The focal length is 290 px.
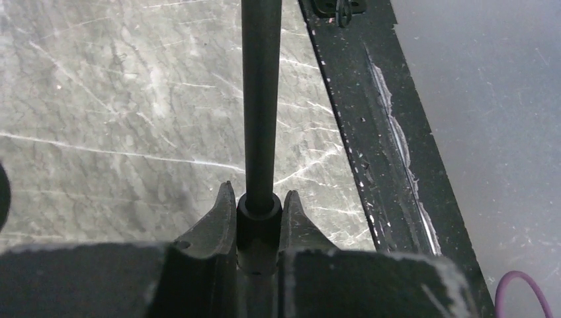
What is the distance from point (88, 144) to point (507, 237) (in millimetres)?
467

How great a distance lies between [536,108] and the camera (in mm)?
409

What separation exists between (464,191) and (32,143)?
44.1cm

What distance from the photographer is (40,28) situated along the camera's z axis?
0.249m

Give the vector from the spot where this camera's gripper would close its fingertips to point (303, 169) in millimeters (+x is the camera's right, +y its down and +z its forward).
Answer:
(31, -8, 144)

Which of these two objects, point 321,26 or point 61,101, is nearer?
point 61,101

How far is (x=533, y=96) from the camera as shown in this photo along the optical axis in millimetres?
412

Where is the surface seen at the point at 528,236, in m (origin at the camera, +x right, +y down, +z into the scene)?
(0.315, 0.095, 0.357)

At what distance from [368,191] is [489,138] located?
0.200 metres

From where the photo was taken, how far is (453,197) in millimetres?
335

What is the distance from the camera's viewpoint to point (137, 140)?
0.254m

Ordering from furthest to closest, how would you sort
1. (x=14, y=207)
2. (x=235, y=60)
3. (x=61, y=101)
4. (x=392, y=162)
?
(x=392, y=162)
(x=235, y=60)
(x=61, y=101)
(x=14, y=207)

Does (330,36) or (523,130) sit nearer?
(330,36)

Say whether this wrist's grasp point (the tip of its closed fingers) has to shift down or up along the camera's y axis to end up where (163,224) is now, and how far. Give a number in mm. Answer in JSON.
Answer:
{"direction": "down", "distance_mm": 38}

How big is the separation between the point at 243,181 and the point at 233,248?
202 millimetres

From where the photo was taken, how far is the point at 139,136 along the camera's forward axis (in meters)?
0.255

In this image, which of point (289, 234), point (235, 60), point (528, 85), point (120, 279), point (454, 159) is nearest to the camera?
point (120, 279)

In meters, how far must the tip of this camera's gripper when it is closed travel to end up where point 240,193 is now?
0.127

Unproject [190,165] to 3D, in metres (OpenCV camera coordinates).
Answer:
(-0.082, 0.005, 0.263)

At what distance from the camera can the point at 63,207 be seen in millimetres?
229

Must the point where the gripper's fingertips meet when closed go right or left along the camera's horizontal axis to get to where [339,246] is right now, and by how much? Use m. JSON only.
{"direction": "right", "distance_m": 0.067}

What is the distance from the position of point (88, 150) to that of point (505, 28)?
1.861 feet

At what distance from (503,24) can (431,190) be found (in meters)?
0.305

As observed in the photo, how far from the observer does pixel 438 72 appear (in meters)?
0.367

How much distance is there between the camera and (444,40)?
382 mm

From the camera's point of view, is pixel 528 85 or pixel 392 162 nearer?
pixel 392 162

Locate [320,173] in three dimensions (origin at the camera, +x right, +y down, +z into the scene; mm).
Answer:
(42, 14, 298)
